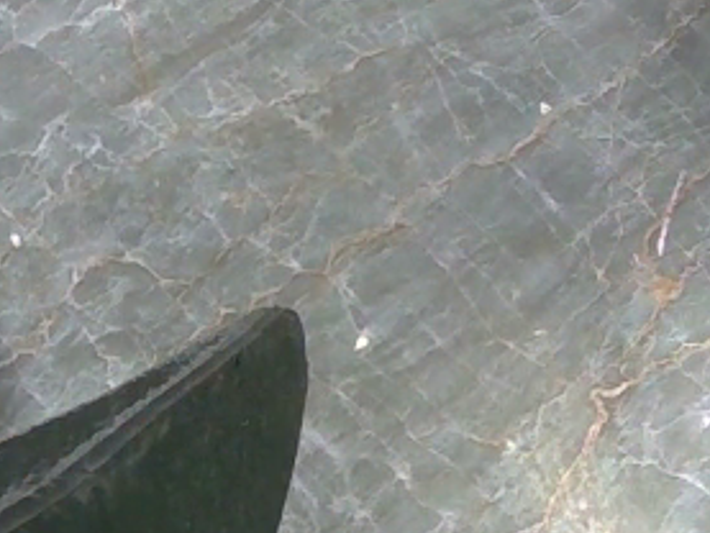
<question>Not the pixel distance, the real one: how far is point (360, 229) from point (437, 62)? I need it in cm.</question>
<answer>6.8</answer>
<question>Point (624, 308) is how far from the camera? I need it in cm.</question>
<answer>37.9</answer>
<question>depth of point (311, 55)
I need it in cm.</question>
<answer>39.2</answer>
<question>please estimate depth for point (208, 3)
I need it in cm.</question>
<answer>39.3</answer>
<question>What's the camera's distance to point (360, 229)? I need it in cm.</question>
<answer>37.7</answer>
